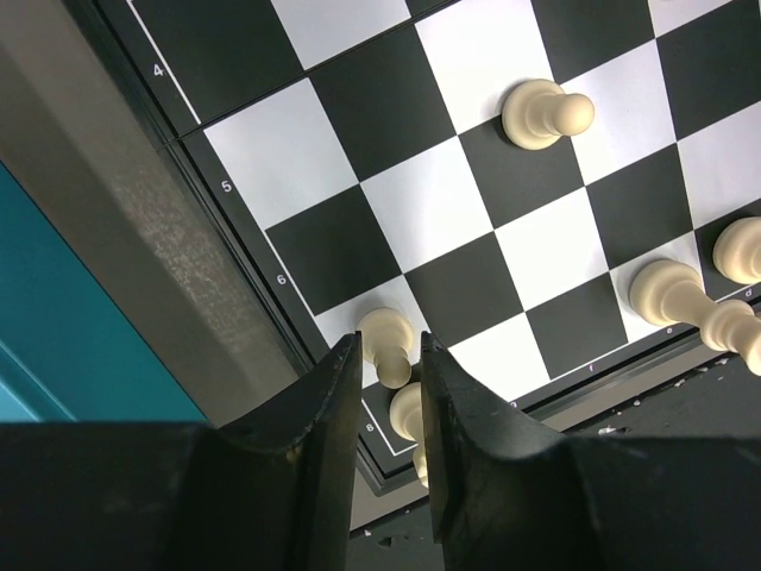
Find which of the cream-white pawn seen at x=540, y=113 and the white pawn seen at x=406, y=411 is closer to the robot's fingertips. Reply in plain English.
When the cream-white pawn seen at x=540, y=113 and the white pawn seen at x=406, y=411 are compared by distance to the fingertips, the closer is the white pawn.
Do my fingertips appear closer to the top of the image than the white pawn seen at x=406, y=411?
Yes.
